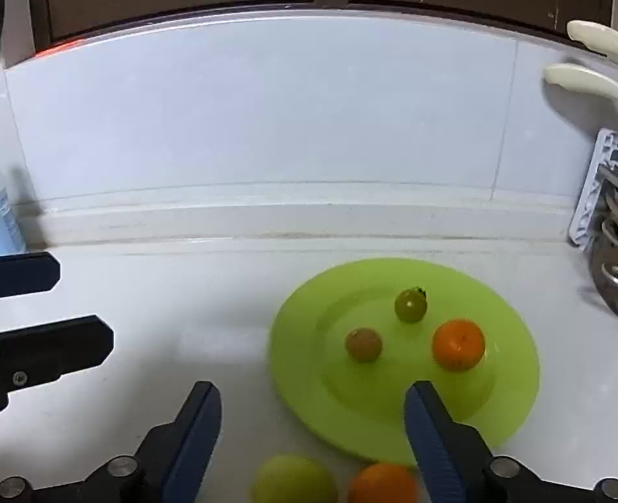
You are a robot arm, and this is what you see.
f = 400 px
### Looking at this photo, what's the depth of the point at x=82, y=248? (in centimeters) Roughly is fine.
46cm

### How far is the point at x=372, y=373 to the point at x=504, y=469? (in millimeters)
231mm

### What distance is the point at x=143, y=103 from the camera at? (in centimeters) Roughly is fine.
39cm

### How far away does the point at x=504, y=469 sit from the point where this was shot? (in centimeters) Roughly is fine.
7cm

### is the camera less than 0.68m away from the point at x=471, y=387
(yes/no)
yes

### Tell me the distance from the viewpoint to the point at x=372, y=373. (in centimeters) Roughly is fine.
30cm

